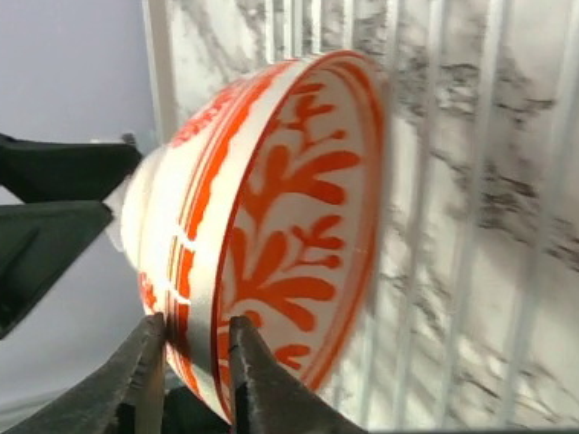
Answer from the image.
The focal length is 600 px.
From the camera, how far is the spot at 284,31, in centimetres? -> 36.4
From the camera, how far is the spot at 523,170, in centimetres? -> 20.9
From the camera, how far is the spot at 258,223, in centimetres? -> 21.3
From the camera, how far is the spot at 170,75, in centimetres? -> 65.2
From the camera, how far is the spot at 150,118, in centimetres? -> 74.2
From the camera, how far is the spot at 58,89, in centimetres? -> 67.6
